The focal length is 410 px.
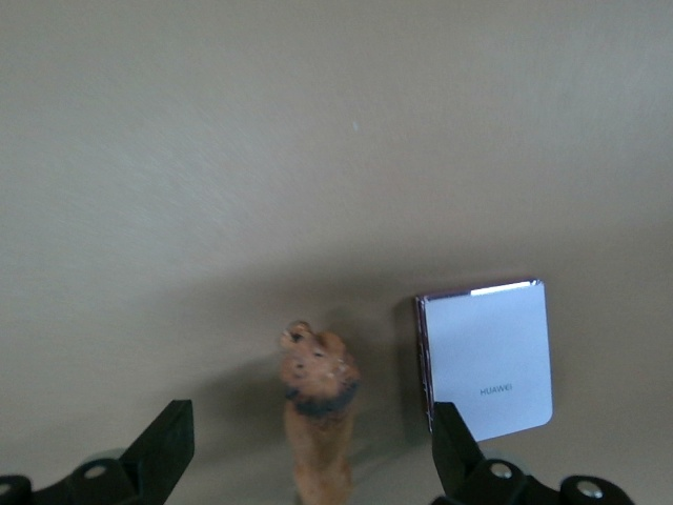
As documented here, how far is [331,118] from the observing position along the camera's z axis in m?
0.220

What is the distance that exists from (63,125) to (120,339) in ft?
0.365

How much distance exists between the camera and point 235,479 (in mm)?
225

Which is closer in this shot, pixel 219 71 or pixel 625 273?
pixel 219 71

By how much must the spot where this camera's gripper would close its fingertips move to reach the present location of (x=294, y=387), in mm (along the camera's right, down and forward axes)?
(-8, -9, 2)

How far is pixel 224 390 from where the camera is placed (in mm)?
221

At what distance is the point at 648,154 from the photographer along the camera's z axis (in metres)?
0.251

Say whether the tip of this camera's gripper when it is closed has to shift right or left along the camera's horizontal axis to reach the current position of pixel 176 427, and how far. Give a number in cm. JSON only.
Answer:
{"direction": "left", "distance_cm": 4.4}

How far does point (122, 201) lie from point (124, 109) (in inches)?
1.82

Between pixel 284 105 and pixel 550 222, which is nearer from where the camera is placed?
pixel 284 105

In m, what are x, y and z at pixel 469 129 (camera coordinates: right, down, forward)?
(0.074, -0.073, 0.232)

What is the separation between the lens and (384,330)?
0.761 ft

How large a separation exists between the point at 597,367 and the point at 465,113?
0.589 ft

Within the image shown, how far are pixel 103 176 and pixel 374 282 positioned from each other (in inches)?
5.99

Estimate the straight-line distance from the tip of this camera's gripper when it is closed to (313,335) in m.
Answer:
0.030

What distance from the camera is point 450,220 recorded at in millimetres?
234

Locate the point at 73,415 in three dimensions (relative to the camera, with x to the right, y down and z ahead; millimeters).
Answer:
(-139, 82, 210)

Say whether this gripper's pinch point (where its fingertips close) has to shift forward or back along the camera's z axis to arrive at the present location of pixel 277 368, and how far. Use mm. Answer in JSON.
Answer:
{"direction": "forward", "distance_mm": 61}

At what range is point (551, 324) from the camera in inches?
9.81

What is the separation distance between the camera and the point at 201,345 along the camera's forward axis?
0.716 feet

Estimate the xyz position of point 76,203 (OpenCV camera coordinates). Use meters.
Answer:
(-0.133, -0.027, 0.204)

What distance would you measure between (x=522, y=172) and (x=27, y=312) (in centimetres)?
27.9

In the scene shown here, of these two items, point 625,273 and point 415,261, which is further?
point 625,273

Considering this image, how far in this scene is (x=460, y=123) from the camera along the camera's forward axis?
0.759 ft

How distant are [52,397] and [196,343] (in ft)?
0.251
